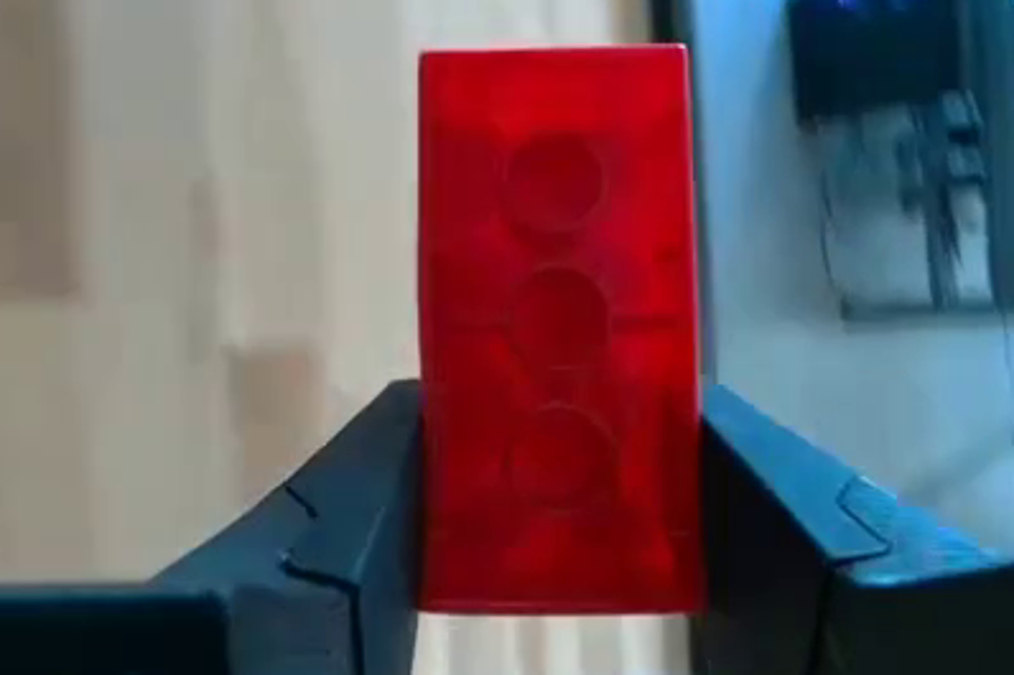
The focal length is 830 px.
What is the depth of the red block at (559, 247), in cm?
9.3
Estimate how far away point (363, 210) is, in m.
0.32
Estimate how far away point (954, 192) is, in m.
2.68
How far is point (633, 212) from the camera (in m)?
0.09
